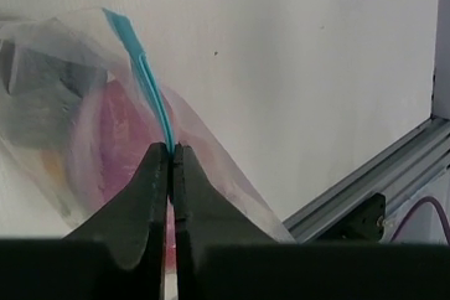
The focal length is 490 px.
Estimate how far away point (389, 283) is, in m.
0.03
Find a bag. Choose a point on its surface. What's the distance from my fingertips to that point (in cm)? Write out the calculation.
Where the fingertips would meet: at (174, 157), depth ~ 14.9 cm
Bag: at (56, 105), depth ~ 26.5 cm
Ahead = object depth - fingertip depth = 26.5 - 14.9 = 11.6 cm
Right of the fingertips ~ -6.6 cm
Down from the fingertips ~ -1.3 cm
Total distance = sqrt(ahead**2 + right**2 + down**2) = sqrt(11.6**2 + (-6.6)**2 + (-1.3)**2) = 13.4 cm
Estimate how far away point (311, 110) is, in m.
0.49
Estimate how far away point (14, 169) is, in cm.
29.9
